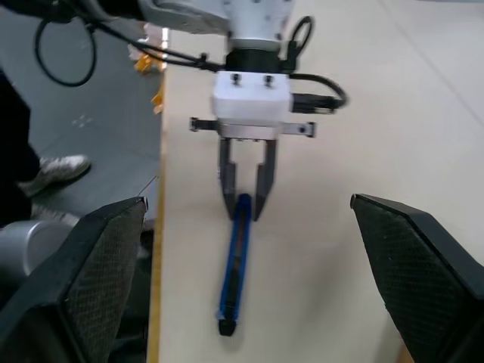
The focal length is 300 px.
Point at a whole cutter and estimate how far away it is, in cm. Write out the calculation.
Pixel: (234, 265)
Endpoints: (224, 335), (247, 194)
Apparent size = √((247 − 224)² + (335 − 194)²) = 143 px
True size ≈ 11.6 cm
Distance = focal length × true size ÷ apparent size = 300 × 11.6 ÷ 143 = 24.3 cm
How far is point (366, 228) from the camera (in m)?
0.09
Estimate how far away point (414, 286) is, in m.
0.07
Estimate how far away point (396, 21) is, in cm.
52.4
